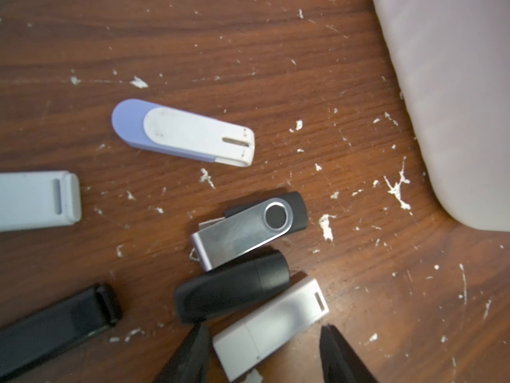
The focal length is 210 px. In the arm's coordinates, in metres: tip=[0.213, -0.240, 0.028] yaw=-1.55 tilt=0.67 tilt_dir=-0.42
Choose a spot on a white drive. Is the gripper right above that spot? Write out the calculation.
White drive: pixel (271, 324)
Spot straight below the gripper: (263, 322)
Offset right in the image ≈ 0.004 m
Offset up in the image ≈ -0.001 m
Image right, in the arm's axes = (cos(yaw), sin(yaw)) = (cos(-1.55), sin(-1.55)) = (0.021, -1.000)
Image up, in the arm's axes = (-sin(yaw), cos(yaw)) = (1.000, 0.021)
Move = offset right · image right + offset up · image up = 0.004 · (0.021, -1.000) + (-0.001) · (1.000, 0.021) = (-0.001, -0.004) m
New position = tip + move = (0.213, -0.240) + (-0.001, -0.004) = (0.212, -0.244) m
Length of the move = √((-0.001)² + (-0.004)²) = 0.004 m
Lined up (within 0.02 m)? 0.004 < 0.02, so yes
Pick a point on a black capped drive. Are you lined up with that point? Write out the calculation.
Black capped drive: pixel (231, 292)
Spot straight below the gripper: (263, 322)
Offset right in the image ≈ -0.016 m
Offset up in the image ≈ 0.014 m
Image right, in the arm's axes = (cos(yaw), sin(yaw)) = (cos(-1.55), sin(-1.55)) = (0.021, -1.000)
Image up, in the arm's axes = (-sin(yaw), cos(yaw)) = (1.000, 0.021)
Move = offset right · image right + offset up · image up = -0.016 · (0.021, -1.000) + 0.014 · (1.000, 0.021) = (0.014, 0.016) m
New position = tip + move = (0.213, -0.240) + (0.014, 0.016) = (0.227, -0.224) m
Length of the move = √(0.014² + 0.016²) = 0.021 m
Lined up (within 0.02 m)? 0.021 ≥ 0.02, so no
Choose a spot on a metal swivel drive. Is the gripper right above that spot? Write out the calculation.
Metal swivel drive: pixel (248, 228)
Spot straight below the gripper: (263, 322)
Offset right in the image ≈ -0.008 m
Offset up in the image ≈ 0.040 m
Image right, in the arm's axes = (cos(yaw), sin(yaw)) = (cos(-1.55), sin(-1.55)) = (0.021, -1.000)
Image up, in the arm's axes = (-sin(yaw), cos(yaw)) = (1.000, 0.021)
Move = offset right · image right + offset up · image up = -0.008 · (0.021, -1.000) + 0.040 · (1.000, 0.021) = (0.040, 0.009) m
New position = tip + move = (0.213, -0.240) + (0.040, 0.009) = (0.253, -0.231) m
Length of the move = √(0.040² + 0.009²) = 0.041 m
Lined up (within 0.02 m)? 0.041 ≥ 0.02, so no
